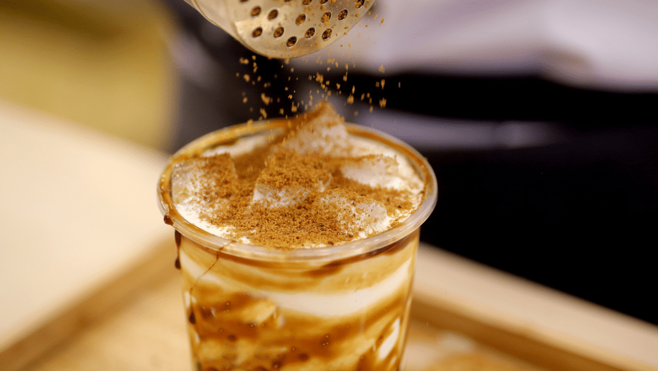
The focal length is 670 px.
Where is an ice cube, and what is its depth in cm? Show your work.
Position in the image: (290, 180)
Opposite edges: (253, 191), (324, 168)
Span in pixels = sqrt((324 - 253)^2 + (191 - 168)^2) = 75 px
Physical span: about 2.5 cm
Depth = focal length * physical span / span in pixels = 670 * 2.5 / 75 = 22.3 cm
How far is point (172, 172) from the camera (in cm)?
23.6
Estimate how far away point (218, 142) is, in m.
0.263
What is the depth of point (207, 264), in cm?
20.9
